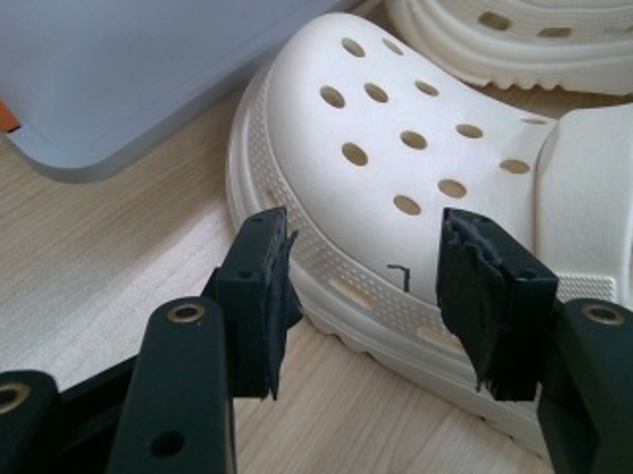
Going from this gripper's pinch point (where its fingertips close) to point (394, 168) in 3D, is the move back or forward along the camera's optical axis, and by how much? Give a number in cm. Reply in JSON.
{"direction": "forward", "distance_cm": 3.1}

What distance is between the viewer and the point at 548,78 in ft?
0.848

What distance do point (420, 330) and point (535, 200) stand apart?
0.189ft

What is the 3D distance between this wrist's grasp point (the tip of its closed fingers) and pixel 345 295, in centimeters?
4.7

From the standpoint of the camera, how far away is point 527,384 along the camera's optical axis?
0.078 meters

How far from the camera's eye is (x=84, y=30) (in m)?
0.195

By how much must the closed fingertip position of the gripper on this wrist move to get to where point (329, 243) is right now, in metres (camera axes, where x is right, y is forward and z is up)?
(-0.007, 0.034, 0.004)

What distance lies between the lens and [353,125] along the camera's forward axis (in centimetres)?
14.5

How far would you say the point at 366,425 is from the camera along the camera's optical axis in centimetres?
17.1

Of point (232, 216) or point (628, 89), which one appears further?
point (628, 89)

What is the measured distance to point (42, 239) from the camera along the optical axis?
16.5 cm

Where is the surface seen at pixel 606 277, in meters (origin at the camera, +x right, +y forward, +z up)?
(0.079, 0.115, -0.011)

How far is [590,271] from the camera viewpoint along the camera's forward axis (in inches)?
4.61

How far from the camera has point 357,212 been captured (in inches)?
5.54

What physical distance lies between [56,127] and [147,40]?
0.063 meters

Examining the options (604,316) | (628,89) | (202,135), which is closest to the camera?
(604,316)

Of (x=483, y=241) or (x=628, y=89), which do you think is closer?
(x=483, y=241)

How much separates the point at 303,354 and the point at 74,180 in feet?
0.386

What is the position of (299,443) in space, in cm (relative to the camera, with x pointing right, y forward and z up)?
(-0.6, 16.2, -7.8)

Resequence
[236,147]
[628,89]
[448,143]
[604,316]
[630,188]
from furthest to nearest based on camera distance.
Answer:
[628,89]
[236,147]
[448,143]
[630,188]
[604,316]

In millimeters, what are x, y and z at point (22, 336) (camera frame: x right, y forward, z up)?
(-104, 151, -35)

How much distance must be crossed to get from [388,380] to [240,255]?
12.3 cm

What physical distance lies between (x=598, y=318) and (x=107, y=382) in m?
0.080

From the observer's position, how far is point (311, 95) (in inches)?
5.68

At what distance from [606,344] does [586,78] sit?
25.3 centimetres

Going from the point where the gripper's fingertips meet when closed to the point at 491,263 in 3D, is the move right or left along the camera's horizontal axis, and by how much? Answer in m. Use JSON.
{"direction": "right", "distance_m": 0.021}

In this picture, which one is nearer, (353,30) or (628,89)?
(353,30)
